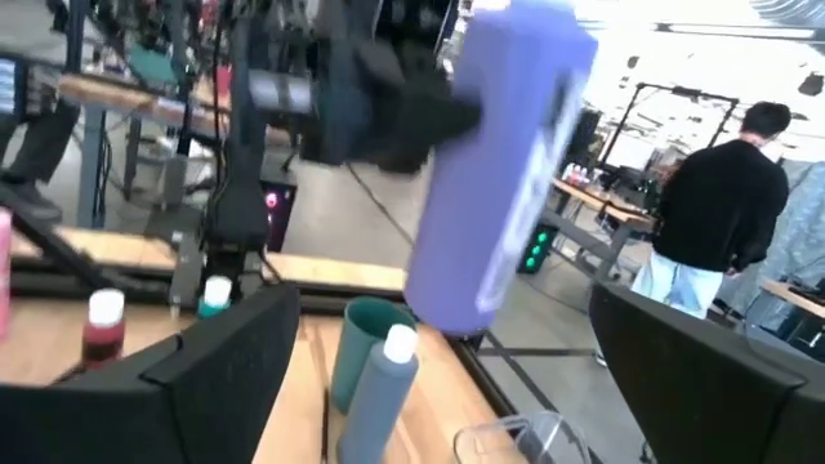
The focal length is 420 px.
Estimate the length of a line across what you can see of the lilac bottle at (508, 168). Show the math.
Physical span ≈ 4.6 cm
Endpoints: (438, 150), (551, 180)
Apparent span = √((551 − 438)² + (180 − 150)²) = 117 px
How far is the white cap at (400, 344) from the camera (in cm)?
38.6
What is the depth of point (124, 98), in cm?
146.6
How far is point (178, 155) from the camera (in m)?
2.907
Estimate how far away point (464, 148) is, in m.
0.160
